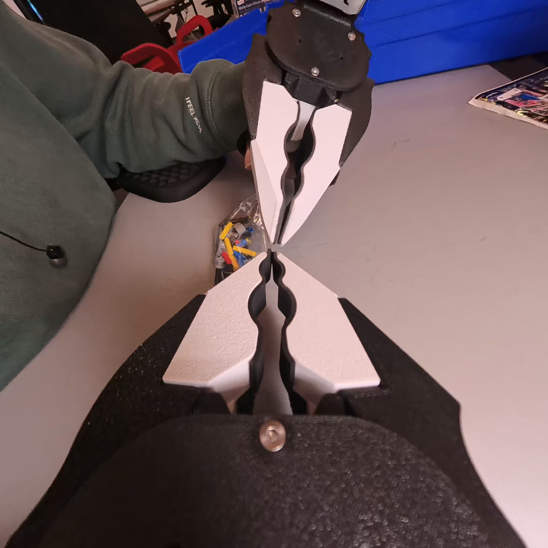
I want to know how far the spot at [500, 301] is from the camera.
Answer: The estimated depth of the spot at [500, 301] from the camera is 158 mm.
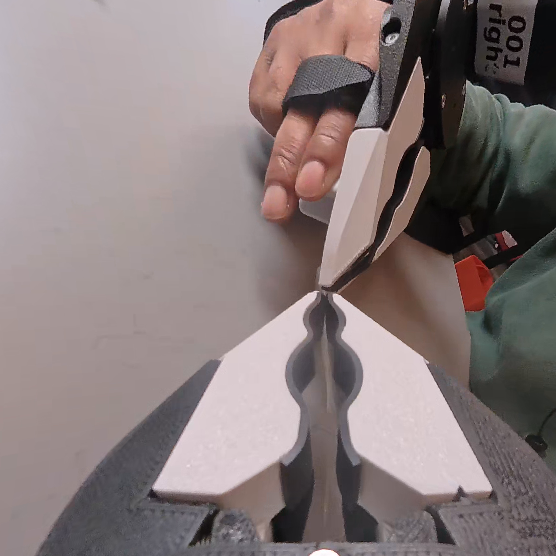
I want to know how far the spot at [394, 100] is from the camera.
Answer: The estimated depth of the spot at [394, 100] from the camera is 146 mm.
